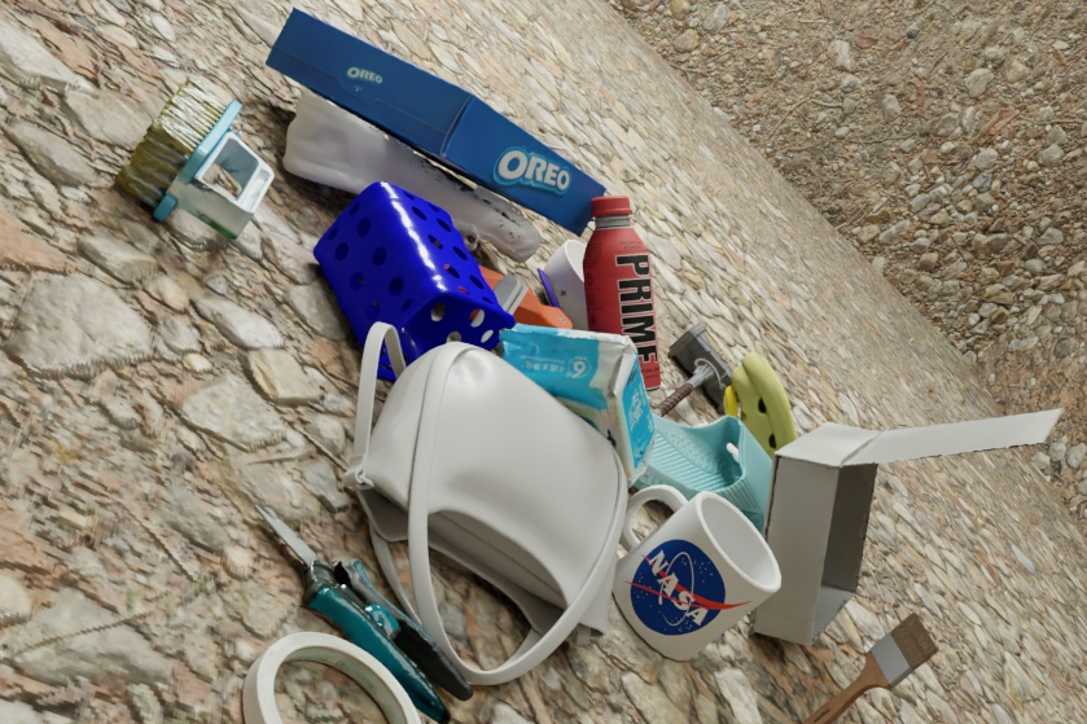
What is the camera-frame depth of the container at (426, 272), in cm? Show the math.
Opposite edges: (376, 182), (483, 348)
Real span across the line of sight ≈ 13.9 cm
Span in the image = √((483 - 376)² + (348 - 182)²) = 197 px
Focal length ≈ 1190 px
Depth = focal length · real span / span in the image = 1190 · 13.9 / 197 = 84.0 cm
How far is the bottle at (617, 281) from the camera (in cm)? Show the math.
Opposite edges: (629, 200), (646, 388)
Real span across the line of sight ≈ 17.1 cm
Span in the image = √((646 - 629)² + (388 - 200)²) = 189 px
Depth = focal length · real span / span in the image = 1190 · 17.1 / 189 = 107.7 cm
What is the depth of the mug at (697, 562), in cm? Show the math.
Opposite edges: (632, 495), (735, 624)
Real span across the line of sight ≈ 12.3 cm
Span in the image = √((735 - 632)² + (624 - 495)²) = 165 px
Depth = focal length · real span / span in the image = 1190 · 12.3 / 165 = 88.7 cm
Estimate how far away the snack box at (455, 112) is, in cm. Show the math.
Opposite edges: (278, 32), (590, 206)
Real span across the line of sight ≈ 30.4 cm
Span in the image = √((590 - 278)² + (206 - 32)²) = 357 px
Depth = focal length · real span / span in the image = 1190 · 30.4 / 357 = 101.3 cm
